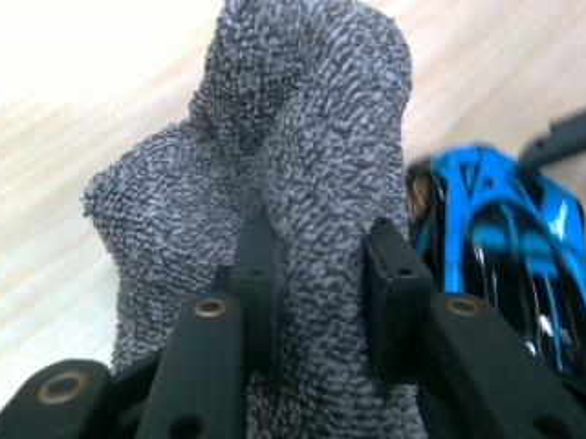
> Point (277, 158) and point (105, 103): which of them is farther from the lens?
Point (105, 103) is further.
> How far from the camera would you say the cloth near (292, 156) is?
The cloth near (292, 156) sits about 8 centimetres away.
> I'm checking: point (50, 169) further than 8 centimetres from the camera? (Y/N)
Y
> I'm trying to figure out how much farther back point (579, 117) is than point (334, 35). Any idea?
Estimated 7 centimetres.
> depth from camera for point (423, 74)
I'd estimate 21 centimetres.
> What's the z-distance of point (561, 401) from the camera?
5 centimetres or so.
